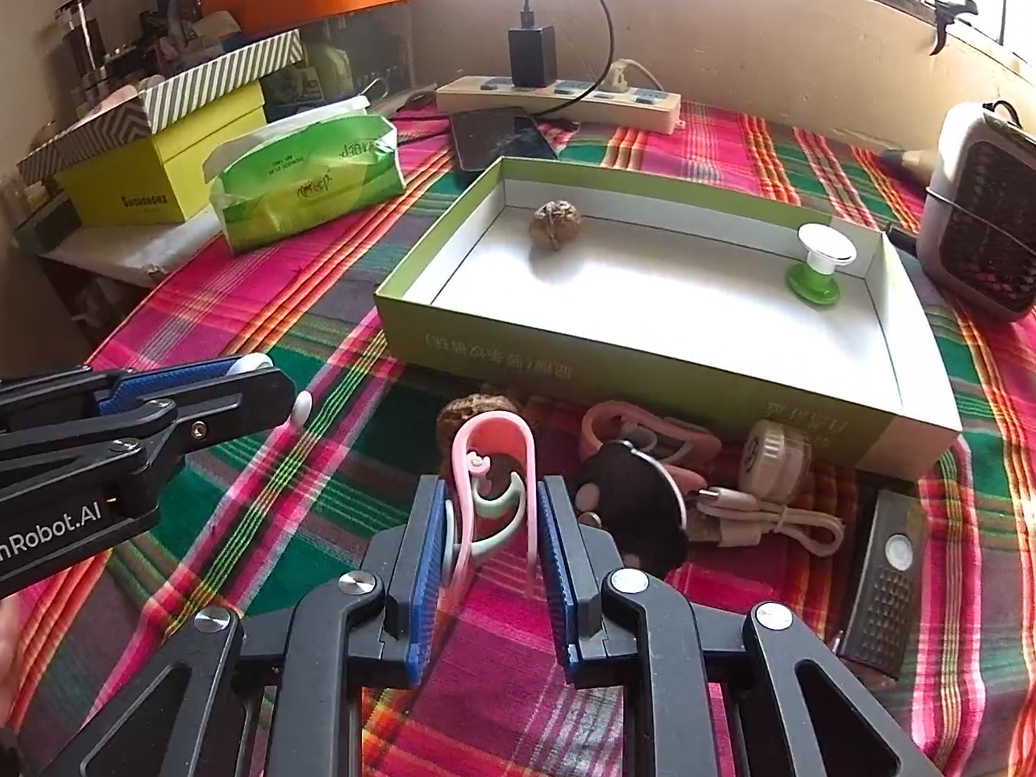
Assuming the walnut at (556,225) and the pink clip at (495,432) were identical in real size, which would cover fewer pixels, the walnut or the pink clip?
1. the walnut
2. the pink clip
1.
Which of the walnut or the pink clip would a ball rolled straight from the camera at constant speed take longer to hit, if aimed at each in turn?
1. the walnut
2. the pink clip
1.
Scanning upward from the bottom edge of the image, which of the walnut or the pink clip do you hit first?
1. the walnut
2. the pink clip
2.
